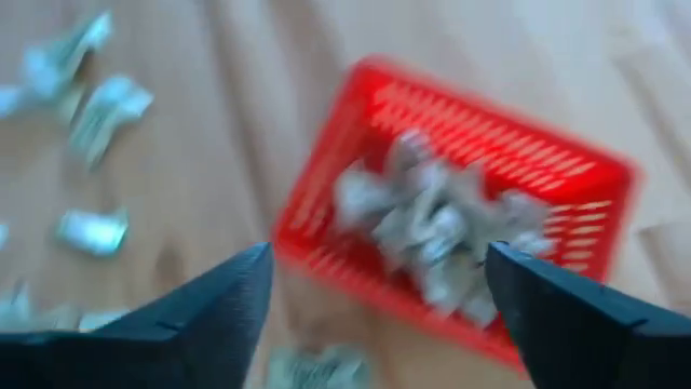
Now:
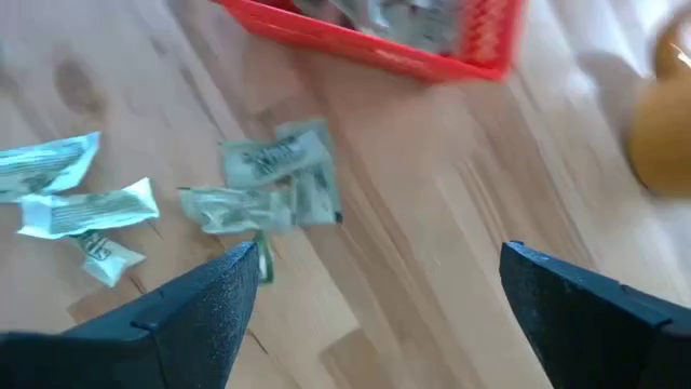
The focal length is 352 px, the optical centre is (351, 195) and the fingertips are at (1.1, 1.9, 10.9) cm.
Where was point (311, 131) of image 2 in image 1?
[354, 367]
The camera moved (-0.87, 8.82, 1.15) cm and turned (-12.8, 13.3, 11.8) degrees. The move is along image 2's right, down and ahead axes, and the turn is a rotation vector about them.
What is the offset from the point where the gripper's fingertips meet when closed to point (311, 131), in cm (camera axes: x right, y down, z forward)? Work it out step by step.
Match in image 1: (354, 367)
Lens distortion: small
Corrected for the turn = (354, 367) rotated by (12.8, -13.3, -11.8) degrees = (300, 284)
Disparity in y = 284 - 131 = 153 px
Pixels from centre = 284 - 195 = 89 px
Depth = (focal length * move down - pixels from centre * move ahead) / disparity = (352 * 8.82 - 89 * 1.15) / 153 = (3104.64 - 102.35) / 153 = 3002.29 / 153 = 19.6 cm
Right of the camera = (x - centre x) * depth / focal length = (311 - 351) * 19.6 / 352 = -2.2 cm
Down from the camera = (y - centre y) * depth / focal length = (131 - 195) * 19.6 / 352 = -3.6 cm
From the fingertips = (right, down, depth) - fingertips = (-2.2, -3.6, 19.6) - (1.1, 1.9, 10.9) = (-3.3, -5.5, 8.7) cm
Between the fingers? no
